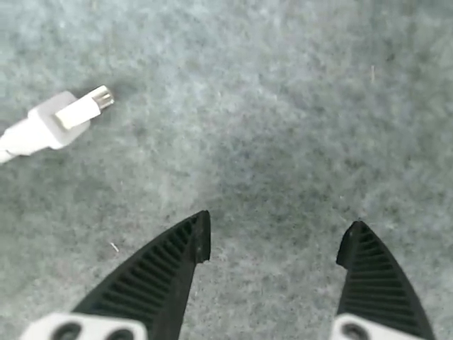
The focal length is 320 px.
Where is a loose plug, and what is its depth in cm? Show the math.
Pixel: (60, 120)
Endpoints: (41, 103), (66, 146)
Apparent span = √((66 − 41)² + (146 − 103)²) = 50 px
Real span ≈ 1.6 cm
Distance from the camera = focal length × real span ÷ apparent span = 320 × 1.6 ÷ 50 = 10.2 cm
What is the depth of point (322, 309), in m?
0.142
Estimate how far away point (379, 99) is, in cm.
12.4
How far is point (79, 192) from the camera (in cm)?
12.7
